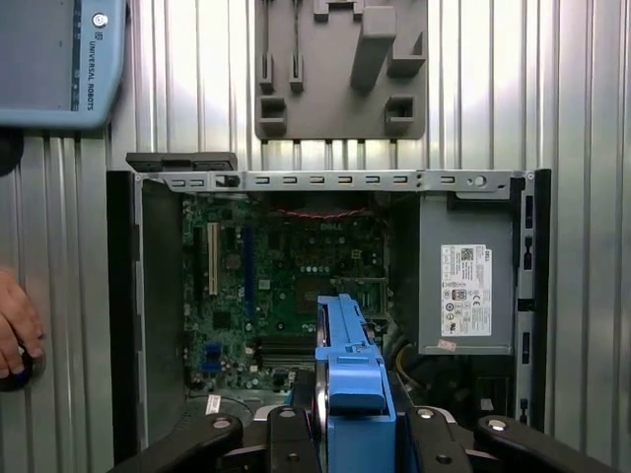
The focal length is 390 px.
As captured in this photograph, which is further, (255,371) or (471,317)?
(255,371)

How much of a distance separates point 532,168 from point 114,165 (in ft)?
1.721

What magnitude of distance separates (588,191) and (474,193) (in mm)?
272

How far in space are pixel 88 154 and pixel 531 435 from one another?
0.547 m

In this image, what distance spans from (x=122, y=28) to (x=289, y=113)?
0.715 ft

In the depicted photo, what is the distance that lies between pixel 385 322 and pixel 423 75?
0.997 feet

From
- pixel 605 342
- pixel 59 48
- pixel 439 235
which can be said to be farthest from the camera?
pixel 605 342

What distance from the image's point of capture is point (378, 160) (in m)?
0.483

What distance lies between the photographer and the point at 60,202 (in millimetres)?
495

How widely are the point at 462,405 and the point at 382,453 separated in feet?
1.363

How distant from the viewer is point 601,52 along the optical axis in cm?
47.4

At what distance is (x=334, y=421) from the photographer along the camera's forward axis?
11.3cm

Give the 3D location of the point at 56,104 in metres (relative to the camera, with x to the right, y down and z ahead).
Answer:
(-0.307, -0.162, 0.457)

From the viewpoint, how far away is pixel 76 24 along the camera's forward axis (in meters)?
0.452

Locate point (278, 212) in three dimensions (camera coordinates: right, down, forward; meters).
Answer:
(-0.045, -0.036, 0.471)

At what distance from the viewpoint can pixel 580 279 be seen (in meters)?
0.484

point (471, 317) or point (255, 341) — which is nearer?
point (471, 317)

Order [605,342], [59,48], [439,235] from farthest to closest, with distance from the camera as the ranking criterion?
[605,342], [59,48], [439,235]

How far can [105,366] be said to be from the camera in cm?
50.3

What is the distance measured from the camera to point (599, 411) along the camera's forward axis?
48.9 cm

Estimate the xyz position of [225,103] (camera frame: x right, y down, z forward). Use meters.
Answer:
(-0.113, -0.173, 0.486)

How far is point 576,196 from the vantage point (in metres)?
0.480
